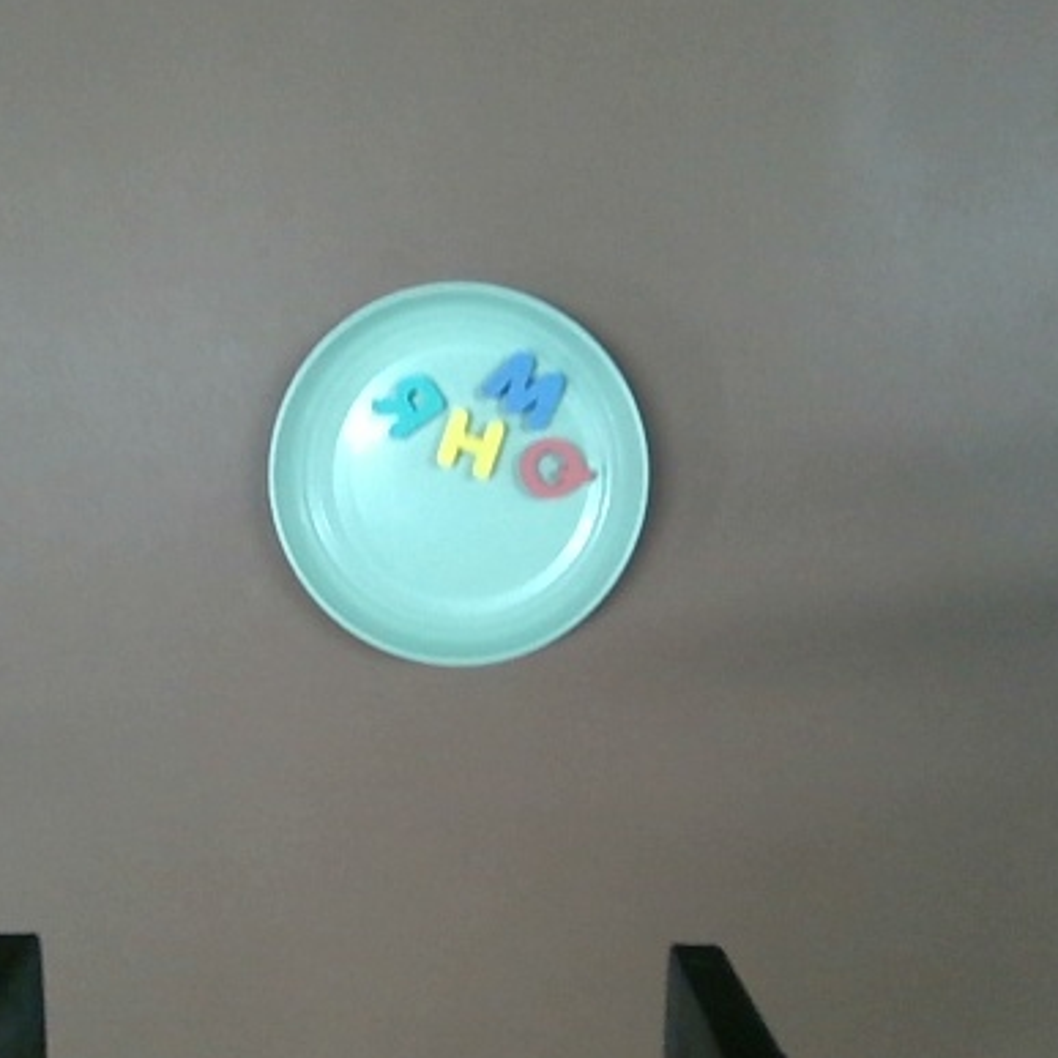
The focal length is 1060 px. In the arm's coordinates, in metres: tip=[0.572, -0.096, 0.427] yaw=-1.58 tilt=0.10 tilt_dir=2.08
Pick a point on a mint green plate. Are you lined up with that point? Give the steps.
Mint green plate: at (460, 564)
Spot straight below the gripper: (474, 602)
Offset right in the image ≈ -0.007 m
Offset up in the image ≈ 0.021 m
Image right, in the arm's axes = (cos(yaw), sin(yaw)) = (cos(-1.58), sin(-1.58)) = (-0.009, -1.000)
Image up, in the arm's axes = (-sin(yaw), cos(yaw)) = (1.000, -0.009)
Move = offset right * image right + offset up * image up = -0.007 * (-0.009, -1.000) + 0.021 * (1.000, -0.009) = (0.021, 0.007) m
New position = tip + move = (0.572, -0.096) + (0.021, 0.007) = (0.593, -0.089) m
Length of the move = sqrt(0.021^2 + 0.007^2) = 0.022 m
Lined up (within 0.02 m)? 0.022 >= 0.02, so no
